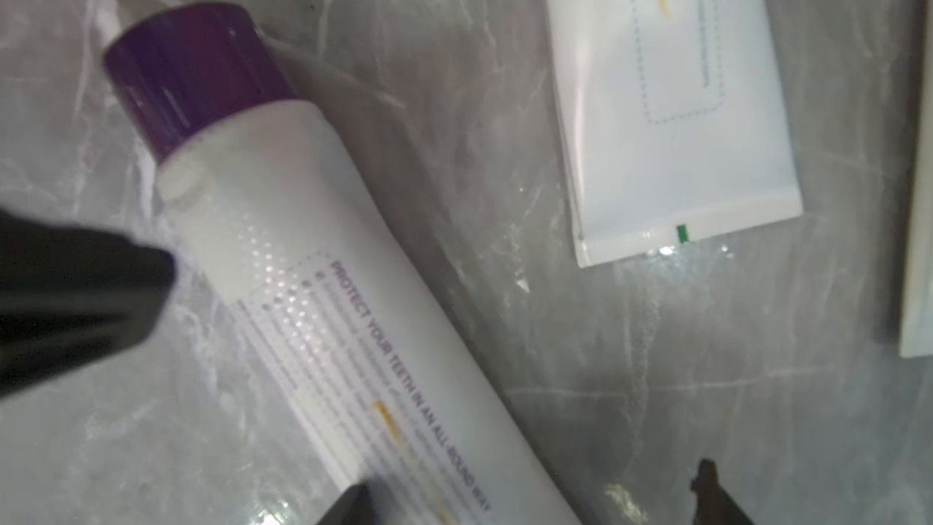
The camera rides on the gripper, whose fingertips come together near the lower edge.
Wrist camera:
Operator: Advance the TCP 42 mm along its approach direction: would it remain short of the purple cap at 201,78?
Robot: No.
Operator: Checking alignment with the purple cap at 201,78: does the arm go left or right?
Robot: Left.
